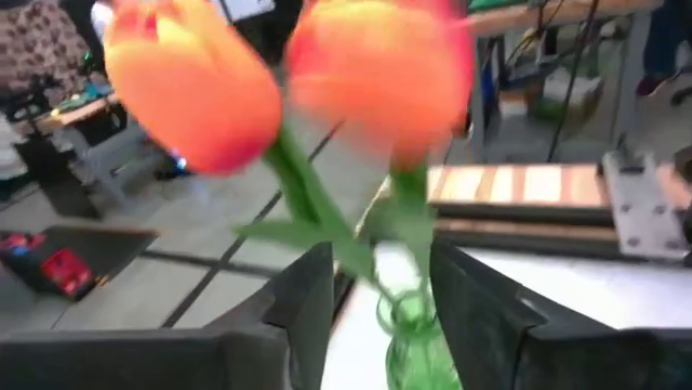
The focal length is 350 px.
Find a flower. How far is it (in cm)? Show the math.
Position in the image: (196, 87)
Opposite edges: (141, 123), (240, 37)
Span in the image = sqrt((240 - 141)**2 + (123 - 37)**2) = 131 px
True span ~ 3.2 cm
Depth = focal length * true span / span in the image = 350 * 3.2 / 131 = 8.5 cm
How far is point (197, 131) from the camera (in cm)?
8.5
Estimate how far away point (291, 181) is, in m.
0.120
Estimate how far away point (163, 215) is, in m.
2.717
